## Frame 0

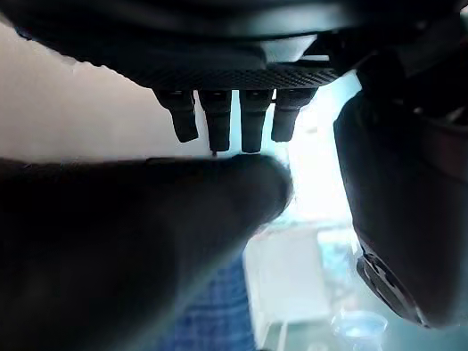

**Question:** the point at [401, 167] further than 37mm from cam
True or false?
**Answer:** true

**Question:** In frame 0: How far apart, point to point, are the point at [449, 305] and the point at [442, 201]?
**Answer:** 38mm

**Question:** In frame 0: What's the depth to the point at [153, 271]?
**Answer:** 117mm

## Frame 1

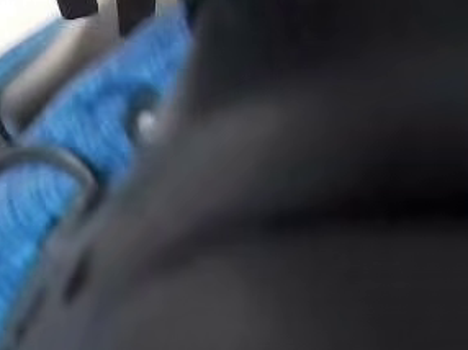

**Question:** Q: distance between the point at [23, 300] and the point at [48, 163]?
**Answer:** 27mm

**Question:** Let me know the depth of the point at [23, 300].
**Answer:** 78mm

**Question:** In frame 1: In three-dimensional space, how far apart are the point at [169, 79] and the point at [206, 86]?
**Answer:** 20mm

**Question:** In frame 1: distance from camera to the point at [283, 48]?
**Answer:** 61mm

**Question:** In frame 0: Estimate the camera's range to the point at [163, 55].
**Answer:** 64mm

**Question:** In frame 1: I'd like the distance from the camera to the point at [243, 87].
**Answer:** 62mm

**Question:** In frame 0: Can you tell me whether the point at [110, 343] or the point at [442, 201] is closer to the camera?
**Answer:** the point at [442, 201]

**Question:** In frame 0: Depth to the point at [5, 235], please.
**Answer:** 92mm

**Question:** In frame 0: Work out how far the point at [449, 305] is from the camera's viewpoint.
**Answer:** 75mm

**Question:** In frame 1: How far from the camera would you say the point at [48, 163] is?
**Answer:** 93mm

